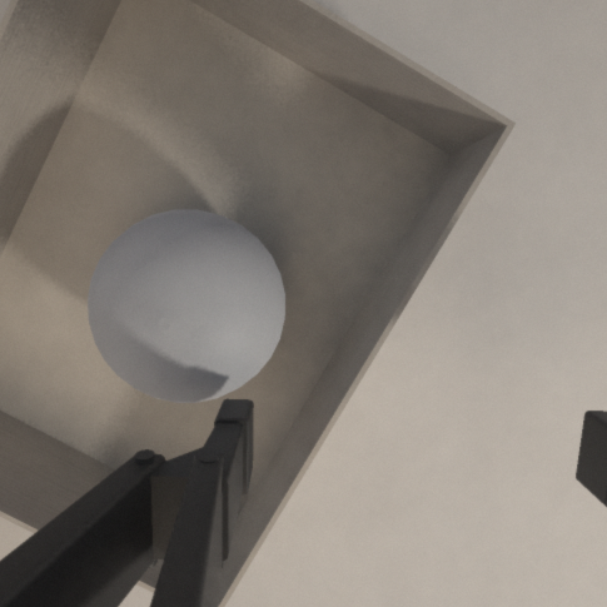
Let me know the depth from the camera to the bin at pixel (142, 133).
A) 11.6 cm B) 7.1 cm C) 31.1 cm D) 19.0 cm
D)
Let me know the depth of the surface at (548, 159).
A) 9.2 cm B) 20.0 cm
B)
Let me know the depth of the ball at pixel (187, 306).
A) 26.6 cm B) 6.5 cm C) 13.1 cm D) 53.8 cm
C)
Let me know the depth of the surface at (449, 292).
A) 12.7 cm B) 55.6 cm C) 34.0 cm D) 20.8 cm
D)
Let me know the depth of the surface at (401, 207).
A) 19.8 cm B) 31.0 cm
A)
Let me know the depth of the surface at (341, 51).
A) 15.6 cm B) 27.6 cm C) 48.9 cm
A)
